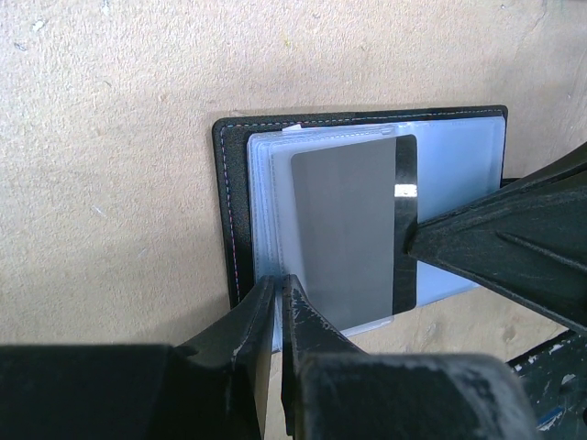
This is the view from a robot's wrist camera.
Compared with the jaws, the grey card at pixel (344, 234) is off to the right.
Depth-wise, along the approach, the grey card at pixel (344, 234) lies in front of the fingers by 0.02 m.
